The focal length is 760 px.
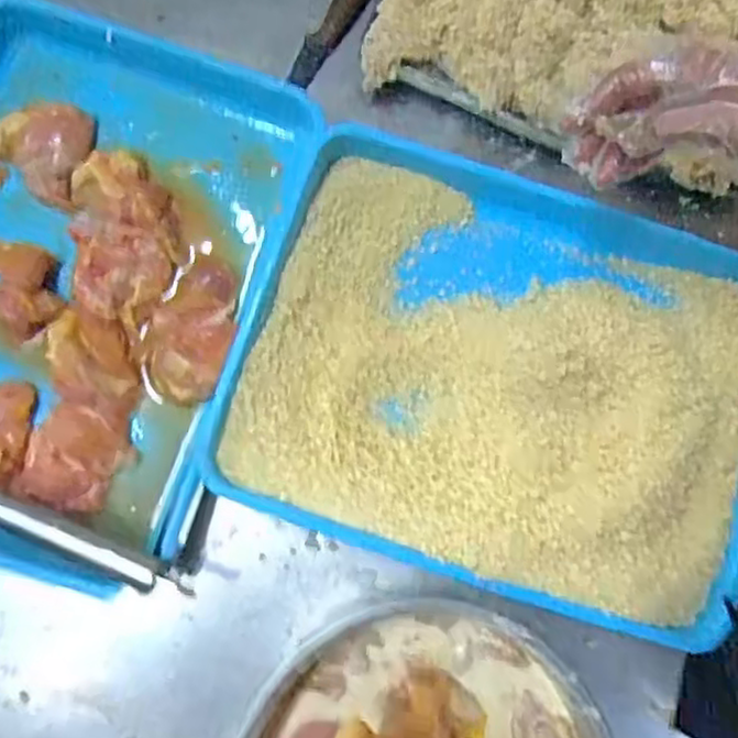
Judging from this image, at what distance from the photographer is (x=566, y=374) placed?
61.3 centimetres

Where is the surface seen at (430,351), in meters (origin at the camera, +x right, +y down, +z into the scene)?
(0.050, -0.017, 0.618)

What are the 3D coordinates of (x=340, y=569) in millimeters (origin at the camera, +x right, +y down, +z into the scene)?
(-21, 150, 615)

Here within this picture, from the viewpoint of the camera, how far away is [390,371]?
0.617 metres

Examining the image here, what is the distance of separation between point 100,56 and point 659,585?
61.3cm

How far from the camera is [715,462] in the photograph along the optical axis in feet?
1.970

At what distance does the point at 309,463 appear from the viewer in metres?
0.585

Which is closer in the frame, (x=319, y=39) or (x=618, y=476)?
(x=618, y=476)

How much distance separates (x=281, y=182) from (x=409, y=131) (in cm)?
13.2

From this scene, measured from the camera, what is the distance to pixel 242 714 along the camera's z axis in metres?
0.601

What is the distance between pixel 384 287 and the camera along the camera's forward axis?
2.056 feet

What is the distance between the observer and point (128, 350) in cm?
61.8

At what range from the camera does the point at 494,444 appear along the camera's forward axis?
604mm

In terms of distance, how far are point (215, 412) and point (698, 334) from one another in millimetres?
392

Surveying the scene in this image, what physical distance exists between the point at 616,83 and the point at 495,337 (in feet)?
0.766

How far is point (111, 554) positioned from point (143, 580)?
2.9cm

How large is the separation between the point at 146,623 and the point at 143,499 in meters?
0.092

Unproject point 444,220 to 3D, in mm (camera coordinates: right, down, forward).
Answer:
(64, -127, 631)

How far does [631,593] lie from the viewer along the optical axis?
57.7 centimetres
